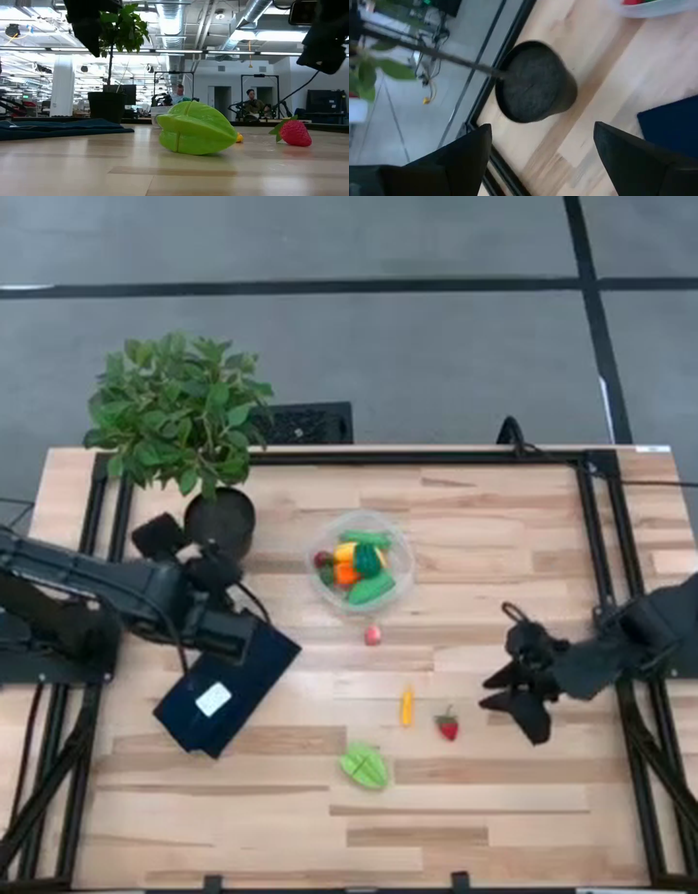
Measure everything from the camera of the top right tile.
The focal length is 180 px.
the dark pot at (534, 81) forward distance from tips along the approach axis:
16 centimetres
